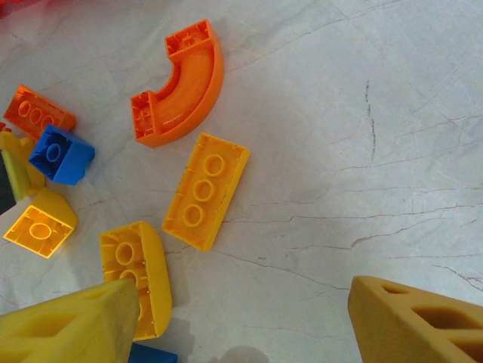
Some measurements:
> How far is the curved orange brick at pixel column 167, row 113 displaced sideways from the gripper fingers?
a) 1.9 inches to the right b) 1.9 inches to the left
b)
> State the up/down offset of the curved orange brick at pixel column 167, row 113 from the gripper's pointing line in the gripper's own frame.
a) 1.1 inches up b) 1.1 inches down
a)
> On which side, left or right, of the fingers is the yellow block at pixel column 131, row 249?
a) right b) left
b)
> How far ahead of your fingertips is the yellow block at pixel column 131, row 249, counting only the way the gripper faces?
a) 1.4 inches b) 2.7 inches
b)
> What's the straight-line gap from fingertip to the blue brick at pixel column 61, row 155?
a) 13.2 inches b) 6.9 inches c) 3.6 inches d) 25.3 inches
b)
